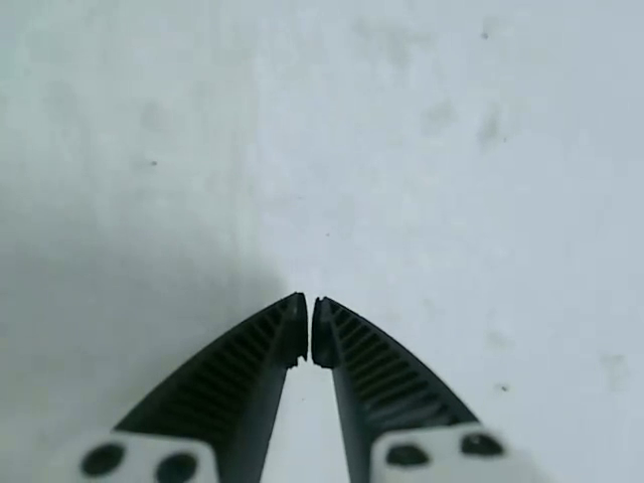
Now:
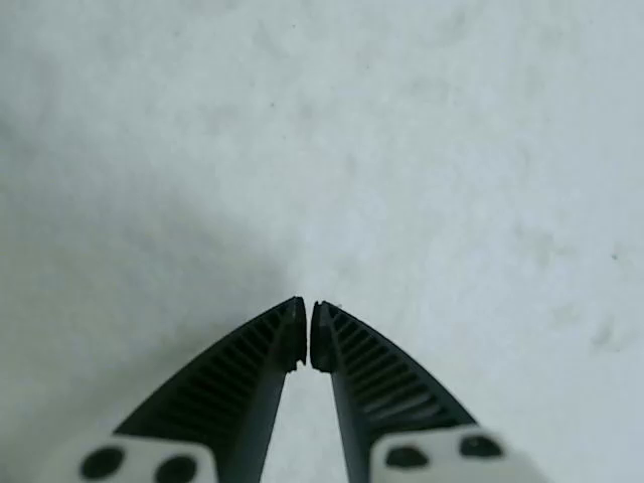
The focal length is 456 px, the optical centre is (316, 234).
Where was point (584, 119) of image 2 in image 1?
out of view
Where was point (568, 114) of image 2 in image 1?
out of view
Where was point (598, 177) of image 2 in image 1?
out of view
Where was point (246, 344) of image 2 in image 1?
on the gripper
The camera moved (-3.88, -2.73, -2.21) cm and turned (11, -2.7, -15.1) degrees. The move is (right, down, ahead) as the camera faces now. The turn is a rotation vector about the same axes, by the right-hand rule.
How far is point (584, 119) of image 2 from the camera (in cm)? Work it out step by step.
Match in image 1: out of view, so can't triangulate
Depth ≈ 17.3 cm
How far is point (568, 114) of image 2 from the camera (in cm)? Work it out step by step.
Match in image 1: out of view, so can't triangulate
Depth ≈ 17.0 cm
